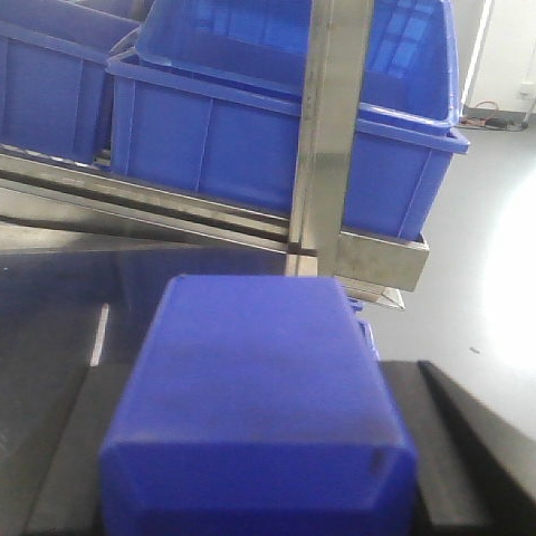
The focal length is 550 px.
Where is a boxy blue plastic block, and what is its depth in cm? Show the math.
Location: (257, 424)
Opposite edges: (118, 405), (394, 405)
Size in the image = 394 − 118 = 276 px
Physical size ≈ 3.9 cm
Depth = focal length × physical size ÷ size in the image = 550 × 3.9 ÷ 276 = 7.8 cm
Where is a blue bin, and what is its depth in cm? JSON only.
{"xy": [9, 73], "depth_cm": 76.0}
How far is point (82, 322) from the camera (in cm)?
53.4
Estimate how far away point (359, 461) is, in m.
0.069
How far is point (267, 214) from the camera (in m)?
0.740
